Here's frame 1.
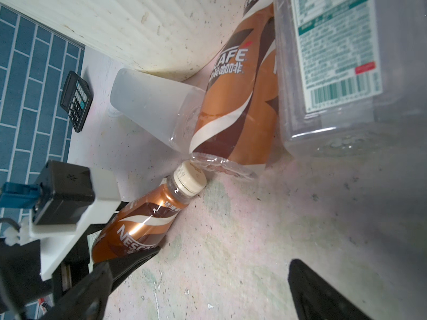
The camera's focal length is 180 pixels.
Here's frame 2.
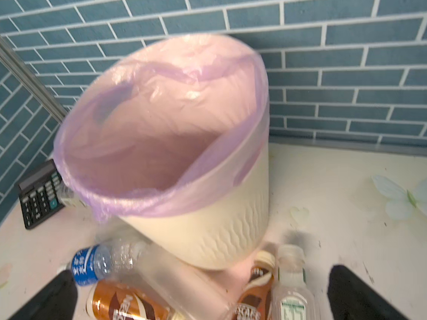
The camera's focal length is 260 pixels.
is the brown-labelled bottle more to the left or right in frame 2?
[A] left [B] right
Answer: A
